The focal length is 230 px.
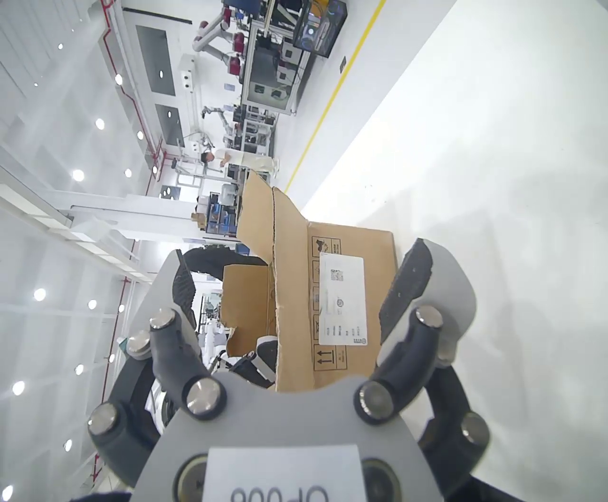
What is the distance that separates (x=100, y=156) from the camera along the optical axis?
6.21 m

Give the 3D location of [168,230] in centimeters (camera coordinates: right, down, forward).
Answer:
(-379.6, -28.1, 665.6)

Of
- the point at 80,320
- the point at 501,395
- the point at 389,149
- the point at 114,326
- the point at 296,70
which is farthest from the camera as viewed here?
the point at 114,326

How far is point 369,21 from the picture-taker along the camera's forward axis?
171.9 cm

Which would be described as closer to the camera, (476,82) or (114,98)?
(476,82)

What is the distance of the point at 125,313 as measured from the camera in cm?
772.8

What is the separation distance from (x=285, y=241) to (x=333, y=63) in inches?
111.98

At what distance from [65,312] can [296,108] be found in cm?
747.1

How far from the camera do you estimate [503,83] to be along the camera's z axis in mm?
228

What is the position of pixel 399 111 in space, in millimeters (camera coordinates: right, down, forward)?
(184, -235, 404)

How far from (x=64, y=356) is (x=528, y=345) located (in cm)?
879.0

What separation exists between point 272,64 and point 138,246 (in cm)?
747.2

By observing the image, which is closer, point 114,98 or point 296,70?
point 296,70

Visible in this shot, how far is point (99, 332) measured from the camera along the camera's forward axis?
6.94 meters

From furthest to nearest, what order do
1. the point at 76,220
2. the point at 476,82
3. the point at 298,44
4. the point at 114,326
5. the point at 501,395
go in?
the point at 114,326 → the point at 76,220 → the point at 298,44 → the point at 476,82 → the point at 501,395

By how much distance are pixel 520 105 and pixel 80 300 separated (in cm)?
886.0

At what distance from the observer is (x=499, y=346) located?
215 millimetres

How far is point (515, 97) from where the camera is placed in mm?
216

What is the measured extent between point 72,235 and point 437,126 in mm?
7479

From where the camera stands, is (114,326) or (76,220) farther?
(114,326)

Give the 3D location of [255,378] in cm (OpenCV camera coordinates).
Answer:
(-4.6, 14.9, 24.2)

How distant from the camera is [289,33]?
2585 millimetres

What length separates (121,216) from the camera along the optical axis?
6.21 m
